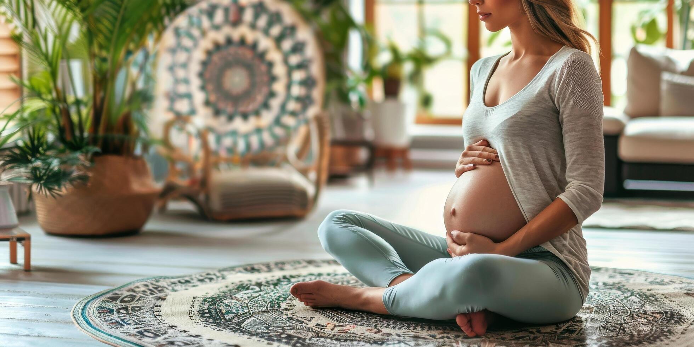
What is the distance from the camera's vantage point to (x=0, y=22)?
340 cm

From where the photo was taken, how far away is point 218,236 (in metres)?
2.99

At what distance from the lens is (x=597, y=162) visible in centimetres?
141

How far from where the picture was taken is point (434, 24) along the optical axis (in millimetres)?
6574

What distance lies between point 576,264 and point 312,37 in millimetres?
2730

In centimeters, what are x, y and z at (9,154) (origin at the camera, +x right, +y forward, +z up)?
(-117, 237, 7)

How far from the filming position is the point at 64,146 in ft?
8.86

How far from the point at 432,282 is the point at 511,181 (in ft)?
0.93

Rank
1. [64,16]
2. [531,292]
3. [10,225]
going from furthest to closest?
[64,16] > [10,225] > [531,292]

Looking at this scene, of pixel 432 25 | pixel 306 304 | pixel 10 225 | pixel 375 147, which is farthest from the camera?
pixel 432 25

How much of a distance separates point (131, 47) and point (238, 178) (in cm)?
81

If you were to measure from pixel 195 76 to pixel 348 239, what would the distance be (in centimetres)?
240

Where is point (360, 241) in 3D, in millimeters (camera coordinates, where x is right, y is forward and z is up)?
(35, 1698, -170)

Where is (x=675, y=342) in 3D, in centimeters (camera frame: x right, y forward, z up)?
(70, 145, -36)

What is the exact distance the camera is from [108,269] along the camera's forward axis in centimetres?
227

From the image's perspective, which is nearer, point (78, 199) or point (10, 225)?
point (10, 225)

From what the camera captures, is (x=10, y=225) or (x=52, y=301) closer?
(x=52, y=301)

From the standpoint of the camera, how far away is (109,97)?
2869mm

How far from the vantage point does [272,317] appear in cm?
166

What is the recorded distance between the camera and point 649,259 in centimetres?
250

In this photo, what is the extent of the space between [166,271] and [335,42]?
3.48 m

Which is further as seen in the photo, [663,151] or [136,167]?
[663,151]

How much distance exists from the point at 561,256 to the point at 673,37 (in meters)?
5.23
